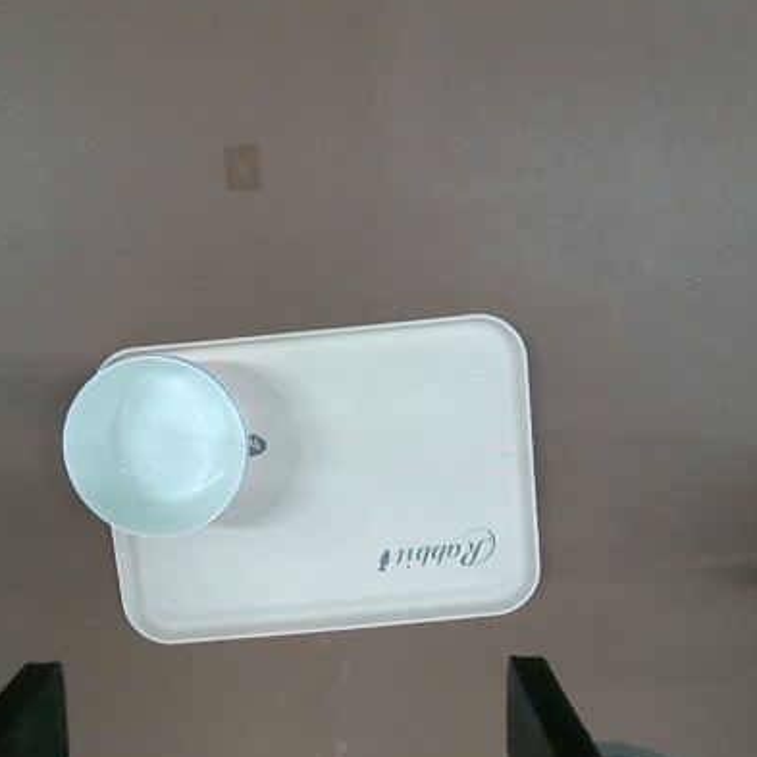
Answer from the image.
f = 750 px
Input: Where does the pale cup at column 156, row 447 sit laterally compared with the fingertips in metres? A rough figure will do.
Output: left by 0.12
Input: Let me know the depth of the pale cup at column 156, row 447. (Unit: metres) A rough figure will do. Number only.
Output: 0.52
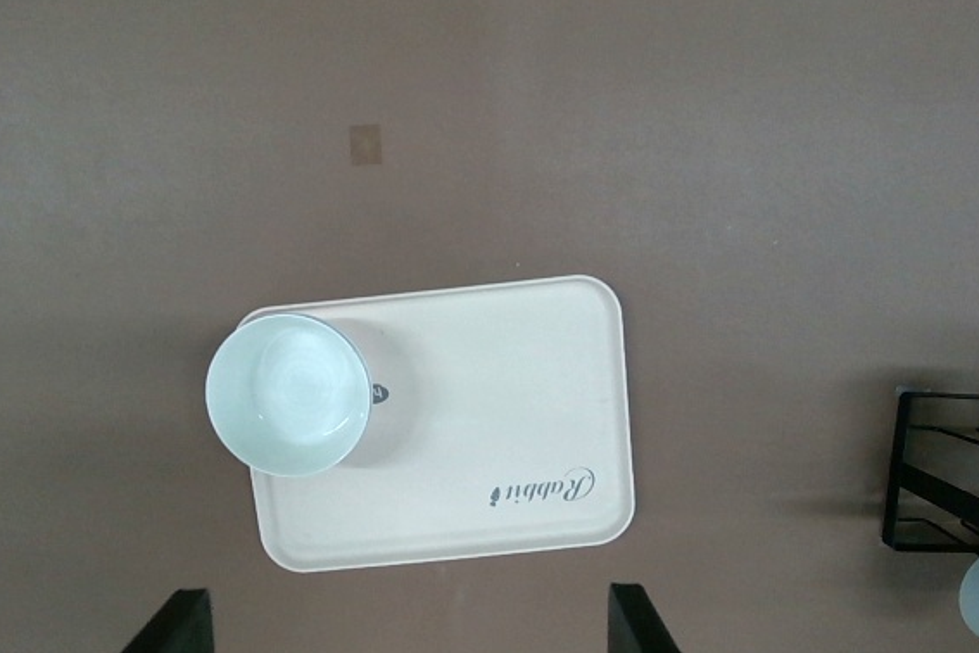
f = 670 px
Input: Where does the cream tray at column 503, row 425 sit laterally compared with the fingertips in metres? A rough figure will do.
Output: right by 0.05
Input: Let me know the depth of the upright white cup at column 292, row 391. (Unit: metres) A rough figure will do. Number only.
Output: 0.52
